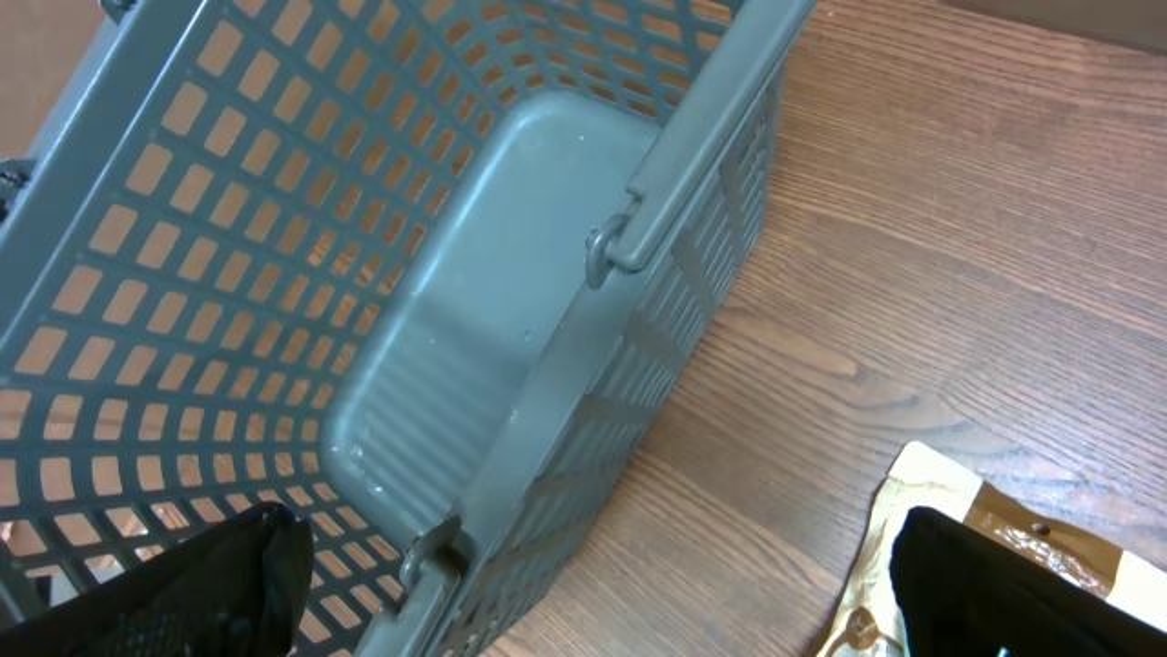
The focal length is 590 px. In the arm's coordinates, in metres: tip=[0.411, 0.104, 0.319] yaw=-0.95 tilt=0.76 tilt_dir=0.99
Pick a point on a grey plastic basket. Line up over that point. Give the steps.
Grey plastic basket: pixel (383, 227)
Going straight down, the gripper lands at: (735, 491)
Error right in the image ≈ -0.238 m
Error up in the image ≈ 0.185 m
Image right, in the arm's axes = (cos(yaw), sin(yaw)) = (cos(-0.95), sin(-0.95)) = (0.582, -0.813)
Image up, in the arm's axes = (-sin(yaw), cos(yaw)) = (0.813, 0.582)
Move = error right × image right + error up × image up = -0.238 × (0.582, -0.813) + 0.185 × (0.813, 0.582) = (0.012, 0.301) m
Target = tip + move = (0.411, 0.104) + (0.012, 0.301) = (0.423, 0.405) m
Distance to move = √(0.012² + 0.301²) = 0.301 m
Lined up before the move (within 0.02 m)? 0.301 ≥ 0.02, so no
